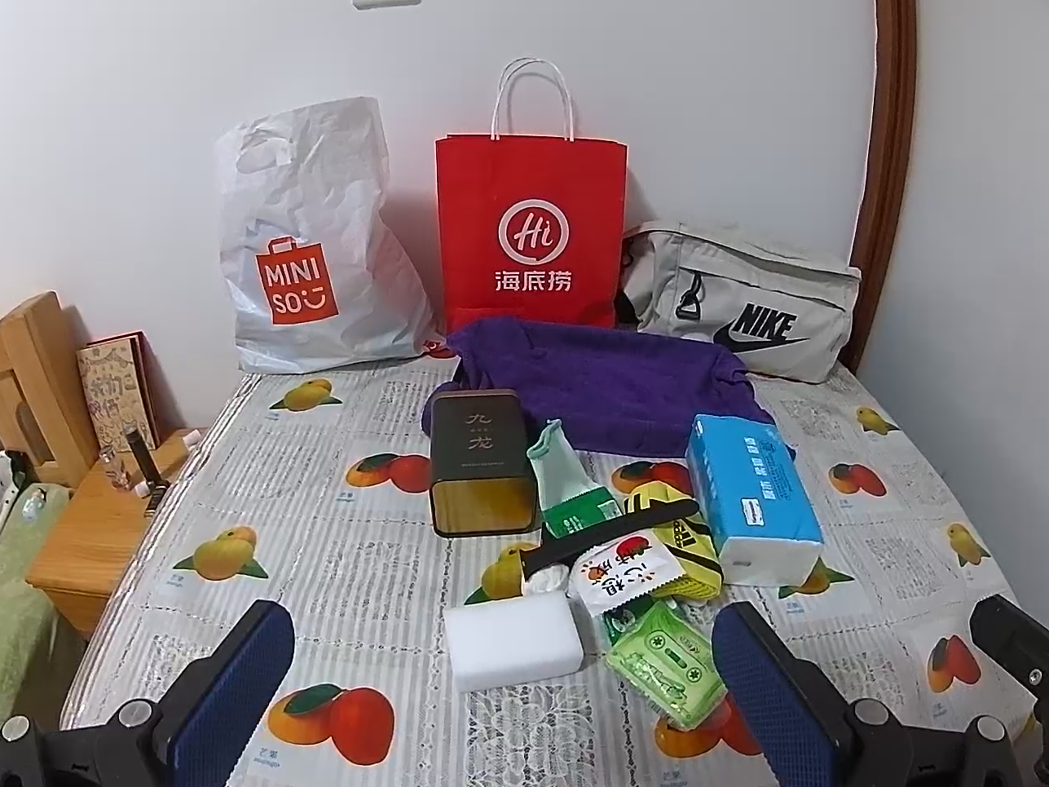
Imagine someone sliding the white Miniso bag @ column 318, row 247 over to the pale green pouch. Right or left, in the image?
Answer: right
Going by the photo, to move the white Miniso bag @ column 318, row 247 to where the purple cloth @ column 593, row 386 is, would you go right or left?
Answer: right
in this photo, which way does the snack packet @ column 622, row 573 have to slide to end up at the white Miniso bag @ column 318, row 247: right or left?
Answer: left
